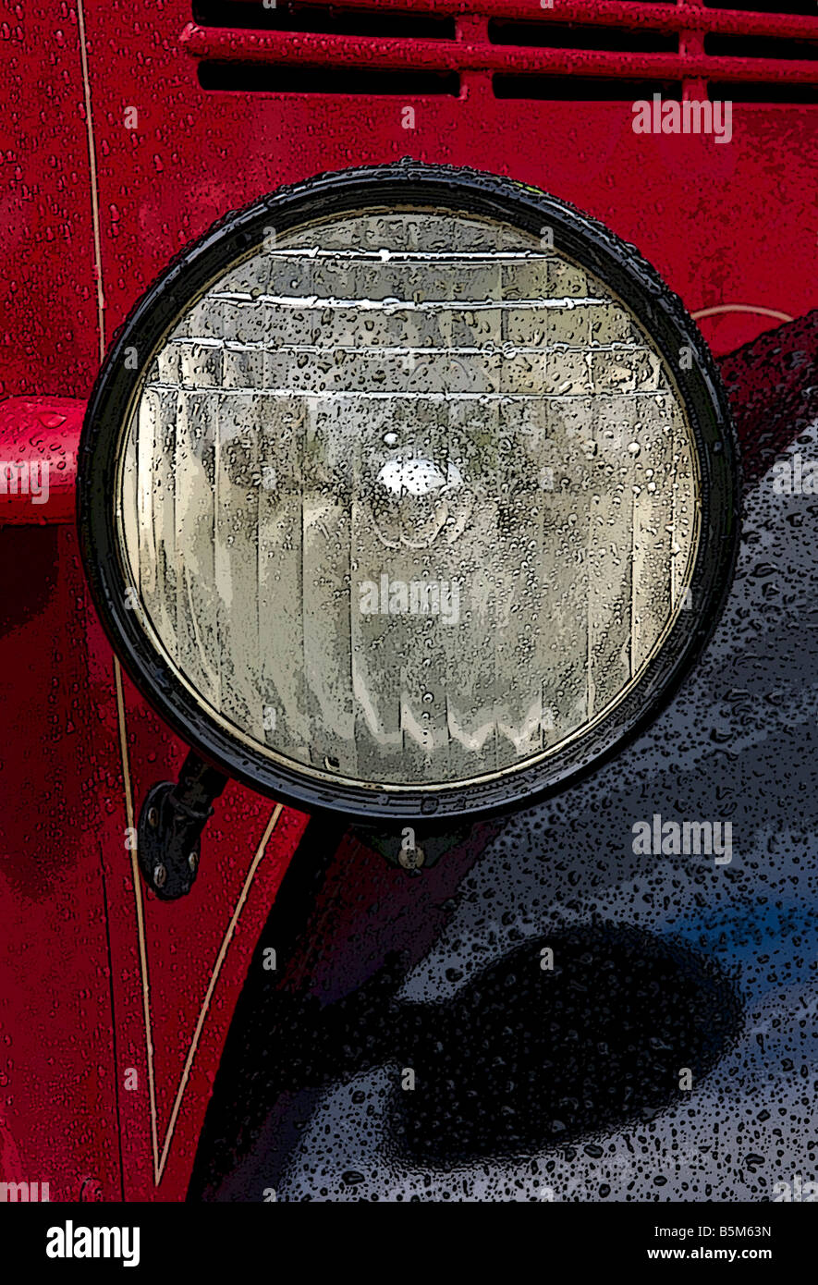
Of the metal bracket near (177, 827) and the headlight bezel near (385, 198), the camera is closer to the headlight bezel.
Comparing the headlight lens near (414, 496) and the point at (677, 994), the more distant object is the point at (677, 994).
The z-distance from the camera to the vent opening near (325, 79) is 720 mm.
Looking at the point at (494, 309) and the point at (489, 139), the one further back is the point at (489, 139).
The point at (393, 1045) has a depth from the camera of 692 mm.
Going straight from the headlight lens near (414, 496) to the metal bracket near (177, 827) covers 161 mm.
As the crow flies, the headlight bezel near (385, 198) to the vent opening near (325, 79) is 166 mm.
